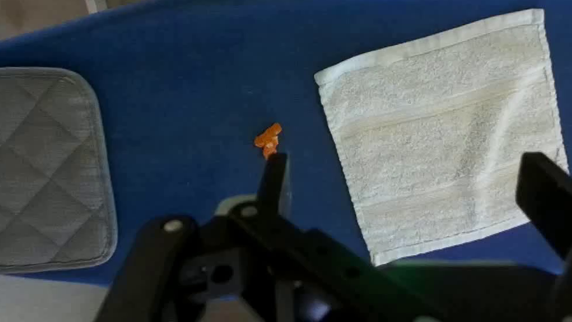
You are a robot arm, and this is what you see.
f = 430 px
Input: The white cloth seen at column 440, row 104: how wide?
1: 23.1 cm 2: 49.5 cm
Output: 1
Input: Looking at this photo, what's the depth of the white cloth seen at column 440, row 104?
1: 209.4 cm 2: 73.4 cm 3: 43.4 cm 4: 124.0 cm
Output: 3
